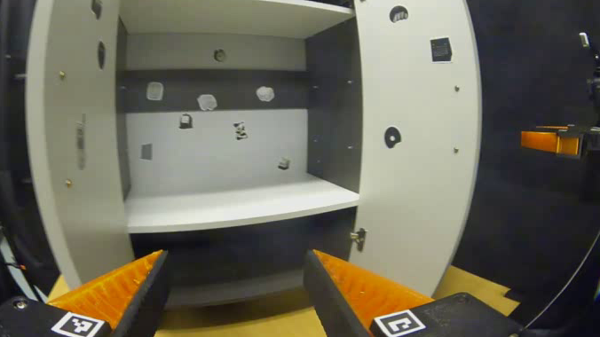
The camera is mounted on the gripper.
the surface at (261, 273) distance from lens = 607 mm
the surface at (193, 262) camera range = 628 mm
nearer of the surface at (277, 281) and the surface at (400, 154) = the surface at (400, 154)
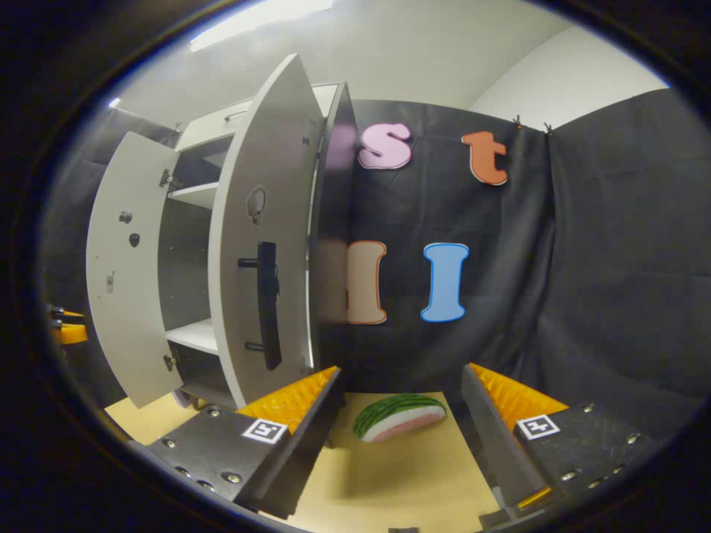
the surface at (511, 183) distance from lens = 739 mm
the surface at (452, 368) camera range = 829 mm
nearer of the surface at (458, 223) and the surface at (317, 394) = the surface at (317, 394)
